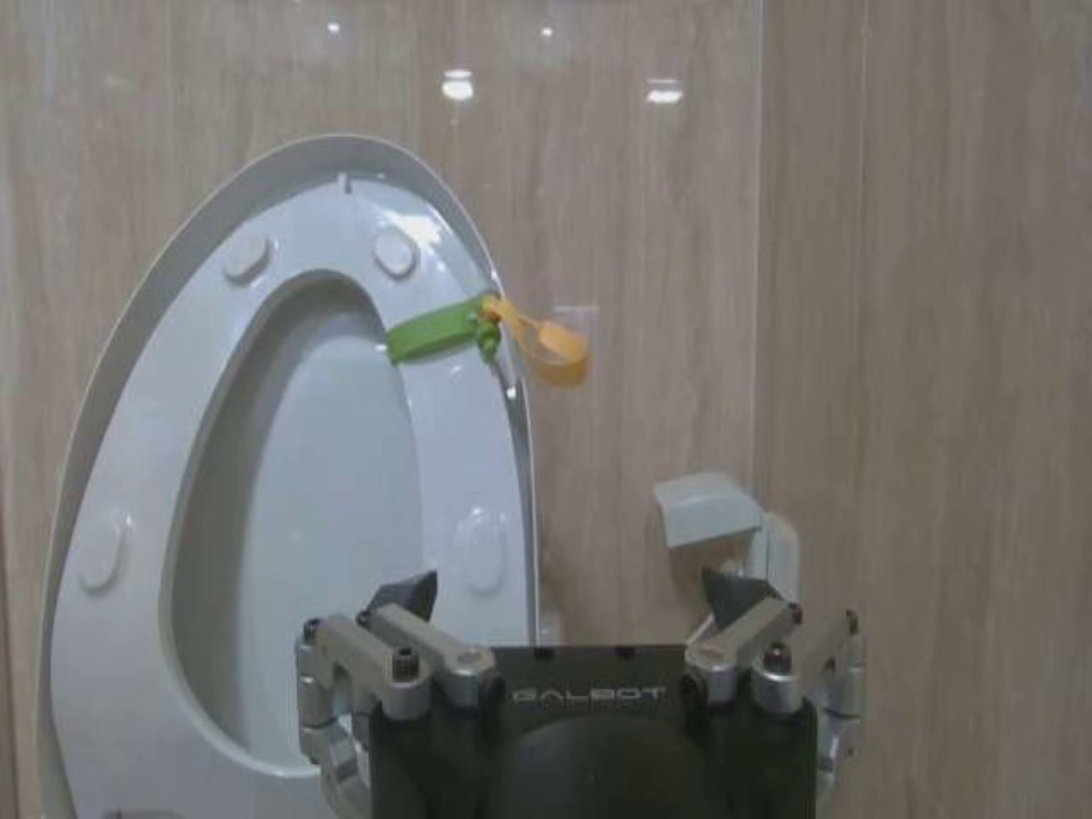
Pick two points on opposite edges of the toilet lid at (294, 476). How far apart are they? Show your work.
Real span ≈ 36.6 cm
Endpoints: (65, 476), (529, 476)
Span in pixels = 529 - 65 = 464 px
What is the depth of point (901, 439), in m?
0.45
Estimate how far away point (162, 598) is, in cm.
42.1
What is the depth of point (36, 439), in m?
0.78
